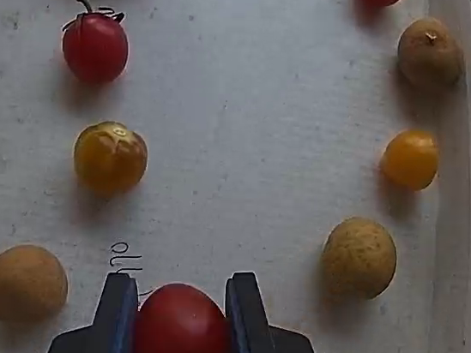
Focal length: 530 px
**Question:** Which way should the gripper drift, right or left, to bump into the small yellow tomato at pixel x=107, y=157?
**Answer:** Left.

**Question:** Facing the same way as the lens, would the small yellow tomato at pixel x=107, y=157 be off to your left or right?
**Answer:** Left.

